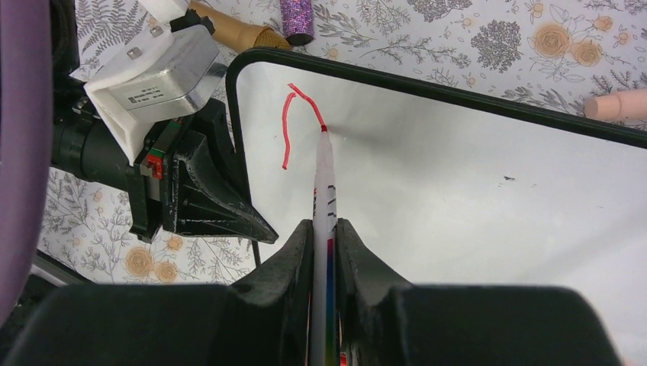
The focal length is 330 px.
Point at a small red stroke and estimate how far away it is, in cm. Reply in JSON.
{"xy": [297, 91], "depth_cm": 15.8}
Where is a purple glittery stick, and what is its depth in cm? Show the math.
Position in the image: (300, 30)
Edge pixels: (283, 23), (312, 20)
Size in pixels = √((312 − 283)² + (23 − 20)²) = 29 px
Actual size ≈ 3.5 cm
Distance = focal length × actual size / size in pixels = 330 × 3.5 / 29 = 39.8 cm
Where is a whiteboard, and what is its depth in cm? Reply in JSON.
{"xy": [488, 198], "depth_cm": 17.8}
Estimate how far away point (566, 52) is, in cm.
37.6
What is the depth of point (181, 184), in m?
0.204
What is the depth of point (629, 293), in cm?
20.6
